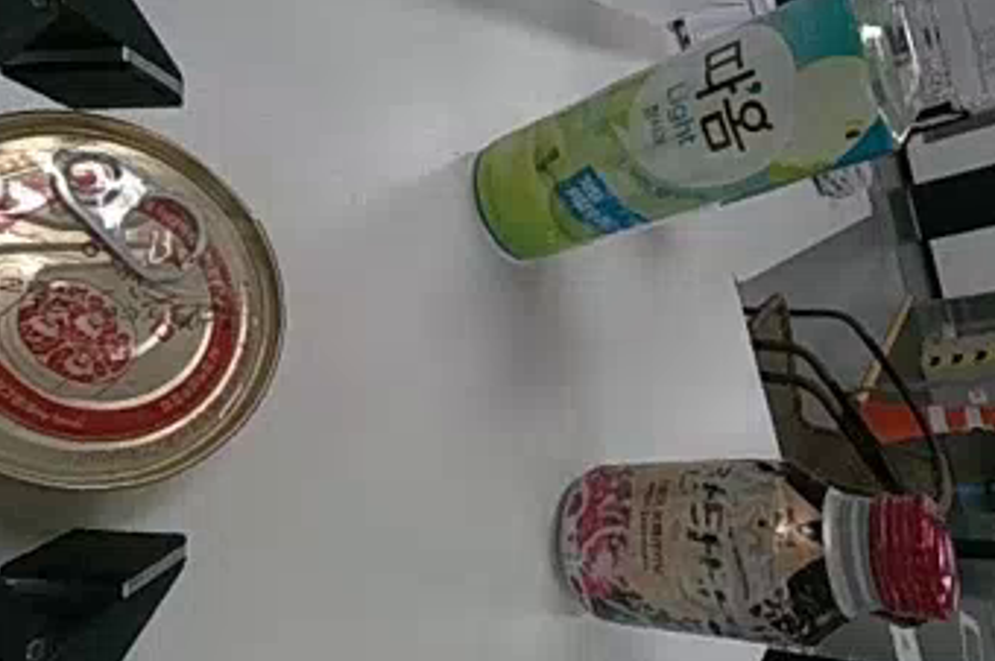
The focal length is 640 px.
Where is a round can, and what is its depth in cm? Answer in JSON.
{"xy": [121, 311], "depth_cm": 13.0}
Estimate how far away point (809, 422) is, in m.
1.81
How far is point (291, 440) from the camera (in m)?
0.18
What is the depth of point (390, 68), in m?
0.25
